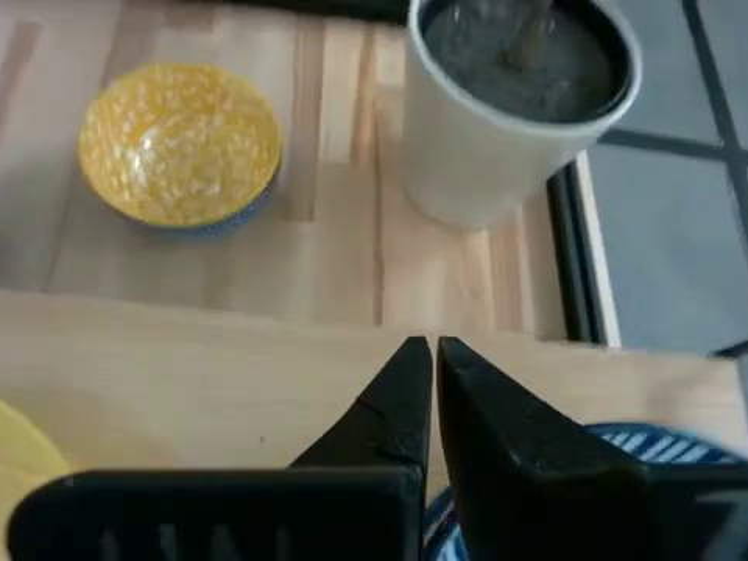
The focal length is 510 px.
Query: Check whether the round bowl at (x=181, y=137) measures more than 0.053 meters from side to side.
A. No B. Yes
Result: B
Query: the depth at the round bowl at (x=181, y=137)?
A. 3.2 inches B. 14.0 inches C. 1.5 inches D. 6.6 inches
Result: B
